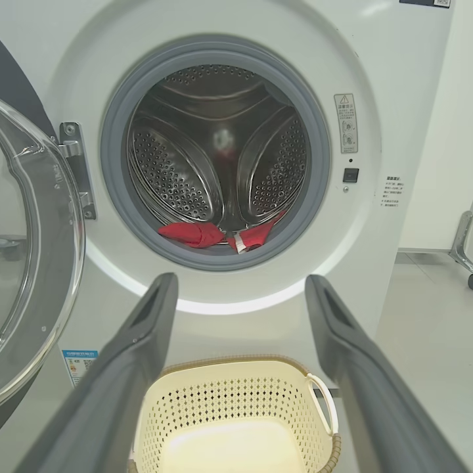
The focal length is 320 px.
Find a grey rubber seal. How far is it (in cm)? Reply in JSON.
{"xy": [198, 50], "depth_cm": 40.9}
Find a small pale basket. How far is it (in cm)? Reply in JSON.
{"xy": [230, 418], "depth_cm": 62.1}
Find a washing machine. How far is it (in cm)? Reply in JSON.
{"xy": [123, 117], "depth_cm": 43.8}
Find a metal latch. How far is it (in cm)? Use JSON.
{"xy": [70, 145], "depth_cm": 43.1}
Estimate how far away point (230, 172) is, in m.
0.824
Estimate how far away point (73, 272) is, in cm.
33.5
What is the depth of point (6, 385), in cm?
25.4
